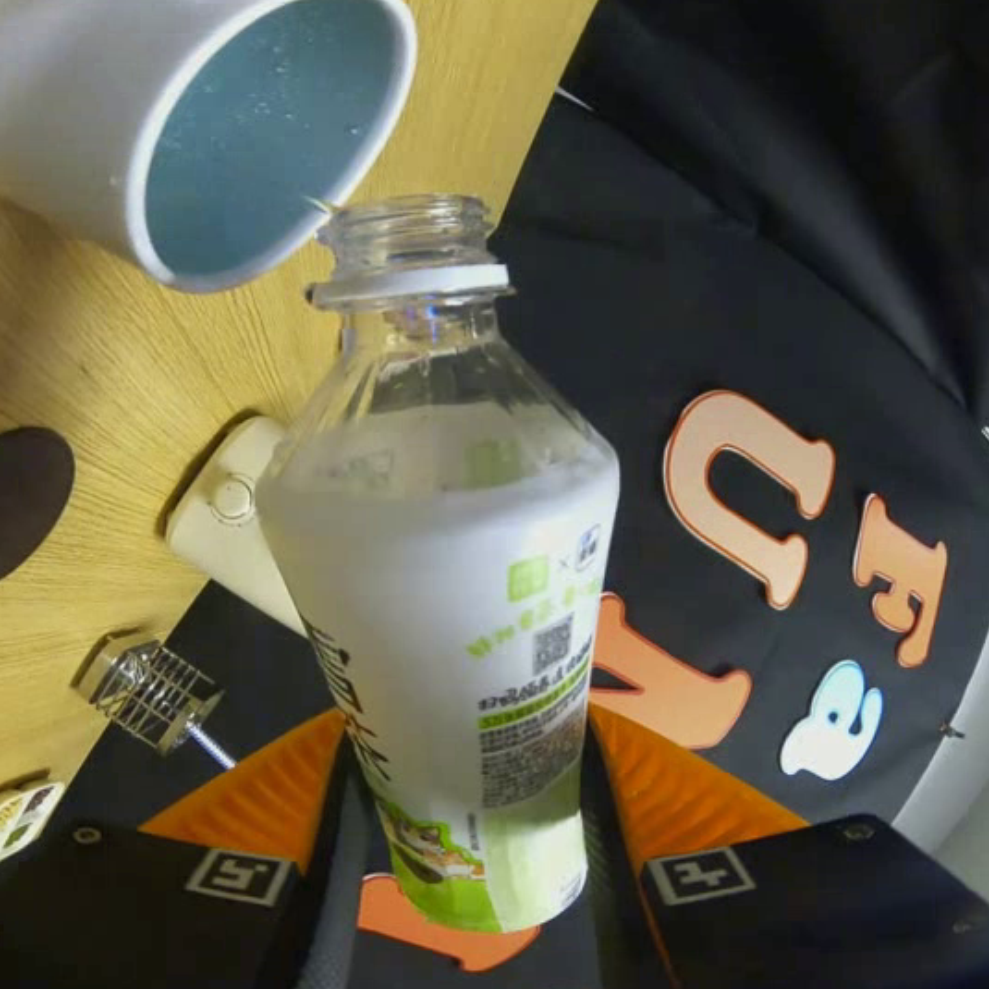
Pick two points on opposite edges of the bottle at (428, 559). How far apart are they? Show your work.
True size ≈ 4.9 cm
Endpoints: (268, 546), (602, 574)
Size in pixels = √((602 − 268)² + (574 − 546)²) = 335 px
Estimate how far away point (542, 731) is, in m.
0.094
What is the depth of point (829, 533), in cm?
76.6
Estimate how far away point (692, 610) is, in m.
0.671
